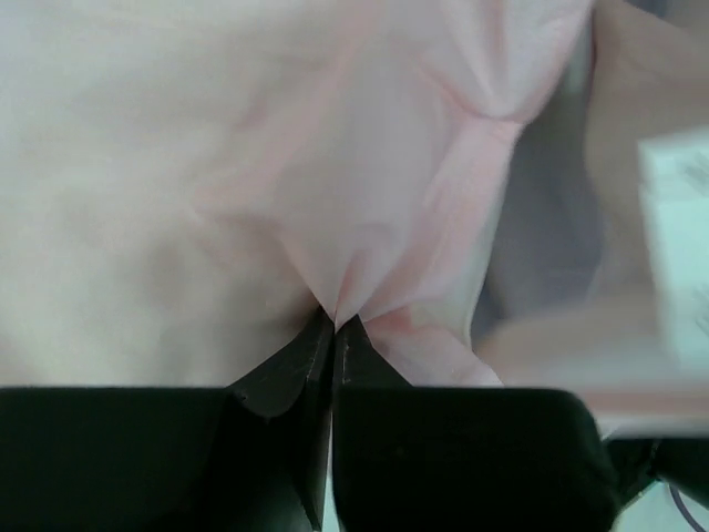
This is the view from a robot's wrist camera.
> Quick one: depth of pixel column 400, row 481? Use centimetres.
Maybe 3.0 cm.
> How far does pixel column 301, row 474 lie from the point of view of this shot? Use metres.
Approximately 0.065 m.
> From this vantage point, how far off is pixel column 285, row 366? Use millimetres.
Roughly 93 mm.
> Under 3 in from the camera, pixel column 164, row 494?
Yes.
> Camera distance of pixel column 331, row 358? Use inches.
It's 4.1 in away.
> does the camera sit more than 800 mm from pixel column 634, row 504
No.
